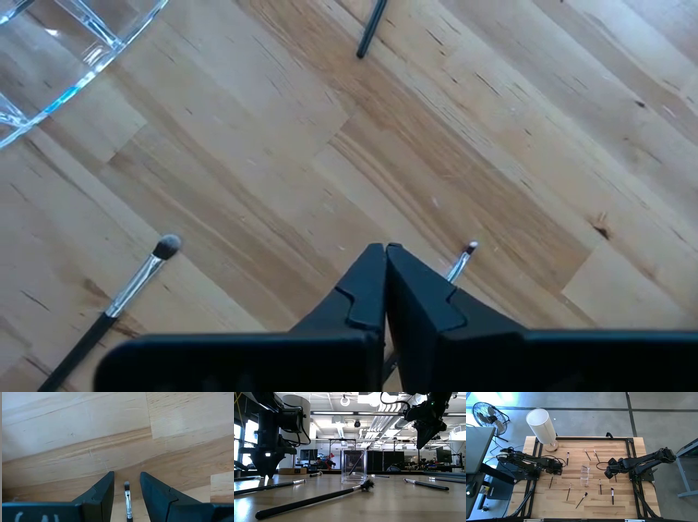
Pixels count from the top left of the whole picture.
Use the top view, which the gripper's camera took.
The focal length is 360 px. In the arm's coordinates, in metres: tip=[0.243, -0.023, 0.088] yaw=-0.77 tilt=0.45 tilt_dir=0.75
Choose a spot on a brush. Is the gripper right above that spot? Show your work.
Brush: at (461, 261)
Going straight down, the gripper lands at: (369, 242)
Error right in the picture: about 0.056 m
Error up in the picture: about -0.012 m
Picture right, in the arm's axes = (cos(yaw), sin(yaw)) = (cos(-0.77), sin(-0.77)) = (0.718, -0.696)
Picture up, in the arm's axes = (-sin(yaw), cos(yaw)) = (0.696, 0.718)
Move = error right * picture right + error up * picture up = 0.056 * (0.718, -0.696) + (-0.012) * (0.696, 0.718) = (0.032, -0.048) m
New position = tip + move = (0.243, -0.023) + (0.032, -0.048) = (0.275, -0.071) m
Distance to move = sqrt(0.032^2 + (-0.048)^2) = 0.058 m
Lined up (within 0.02 m)? 0.058 >= 0.02, so no
